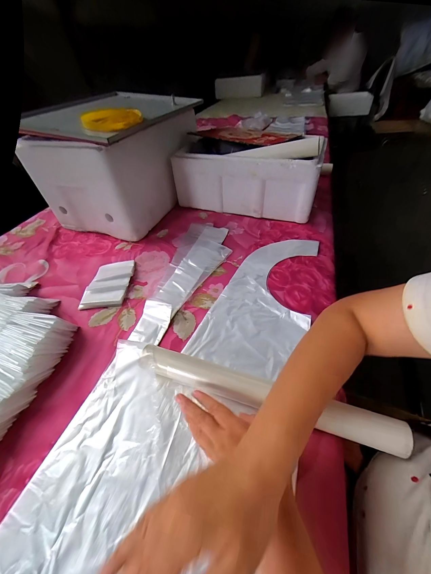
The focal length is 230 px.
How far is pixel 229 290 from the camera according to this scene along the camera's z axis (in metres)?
0.482

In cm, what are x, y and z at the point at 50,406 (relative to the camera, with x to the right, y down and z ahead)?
(-24.8, 18.0, 34.9)

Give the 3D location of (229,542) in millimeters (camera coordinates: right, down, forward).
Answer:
(10, 171, 155)

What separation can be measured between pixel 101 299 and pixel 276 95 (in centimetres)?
261.4

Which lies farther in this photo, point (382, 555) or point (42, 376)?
point (42, 376)

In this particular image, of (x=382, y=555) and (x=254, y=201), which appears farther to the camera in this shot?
(x=254, y=201)

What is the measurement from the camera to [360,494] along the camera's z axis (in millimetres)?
289

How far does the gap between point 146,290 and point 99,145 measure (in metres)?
0.292

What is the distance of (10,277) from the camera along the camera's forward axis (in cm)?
55.3

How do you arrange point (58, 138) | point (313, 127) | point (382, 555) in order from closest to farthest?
1. point (382, 555)
2. point (58, 138)
3. point (313, 127)

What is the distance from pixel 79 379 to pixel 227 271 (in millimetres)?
343

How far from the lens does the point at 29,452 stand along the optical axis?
30.9 centimetres

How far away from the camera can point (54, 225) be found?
692mm

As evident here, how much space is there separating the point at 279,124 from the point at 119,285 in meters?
1.395

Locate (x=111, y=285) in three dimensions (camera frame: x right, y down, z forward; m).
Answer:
(-0.221, -0.003, 0.493)

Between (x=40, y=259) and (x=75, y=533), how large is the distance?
55.0 cm

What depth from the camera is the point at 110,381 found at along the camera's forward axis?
0.368 metres

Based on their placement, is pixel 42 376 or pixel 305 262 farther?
pixel 305 262

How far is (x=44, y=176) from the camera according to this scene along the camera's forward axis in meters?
0.539

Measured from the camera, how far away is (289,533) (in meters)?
0.204

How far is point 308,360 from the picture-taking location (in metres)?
0.251

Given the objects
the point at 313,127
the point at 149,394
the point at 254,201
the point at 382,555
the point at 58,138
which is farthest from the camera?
the point at 313,127

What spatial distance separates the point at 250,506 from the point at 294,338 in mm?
265
